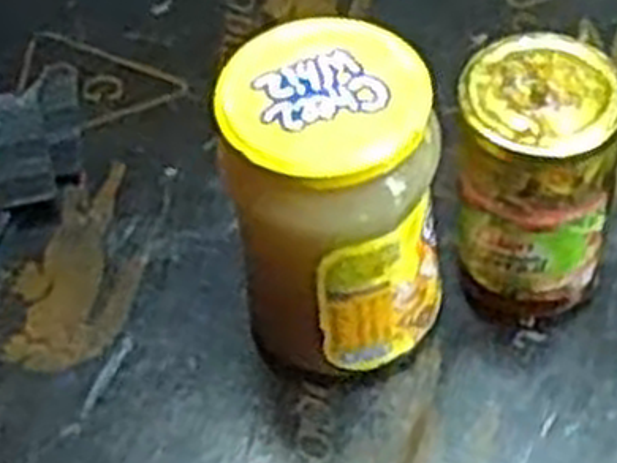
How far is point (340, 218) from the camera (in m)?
0.427
